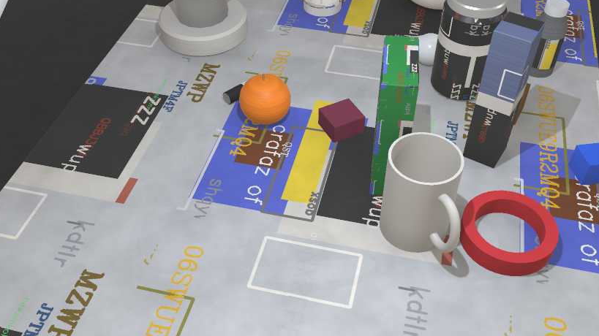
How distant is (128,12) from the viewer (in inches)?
88.21

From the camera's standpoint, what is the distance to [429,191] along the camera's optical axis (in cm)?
62.8

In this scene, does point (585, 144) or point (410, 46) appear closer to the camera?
point (410, 46)

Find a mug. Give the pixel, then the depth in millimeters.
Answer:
(421, 203), 641 millimeters

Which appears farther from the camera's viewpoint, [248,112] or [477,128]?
[248,112]

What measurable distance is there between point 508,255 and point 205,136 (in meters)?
0.407

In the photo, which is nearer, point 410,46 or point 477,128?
point 410,46

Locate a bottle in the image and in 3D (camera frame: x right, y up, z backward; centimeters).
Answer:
(551, 36), at (34.6, 18.1, -86.8)

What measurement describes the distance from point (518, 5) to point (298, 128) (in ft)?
1.567

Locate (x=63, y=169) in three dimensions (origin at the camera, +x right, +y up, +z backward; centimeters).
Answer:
(-29.7, -0.2, -79.4)

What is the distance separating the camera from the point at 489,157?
2.562 feet

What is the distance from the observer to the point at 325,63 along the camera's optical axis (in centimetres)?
94.6

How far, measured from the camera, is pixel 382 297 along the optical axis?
65.9 centimetres

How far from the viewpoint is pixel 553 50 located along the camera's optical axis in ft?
2.898

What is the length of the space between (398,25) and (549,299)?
0.523 metres

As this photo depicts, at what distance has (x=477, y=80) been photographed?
2.800ft

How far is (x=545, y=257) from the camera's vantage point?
66.6 cm

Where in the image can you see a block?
(592,163)

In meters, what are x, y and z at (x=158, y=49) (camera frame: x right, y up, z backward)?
(-0.218, 0.184, -0.976)

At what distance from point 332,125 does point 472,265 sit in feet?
0.818
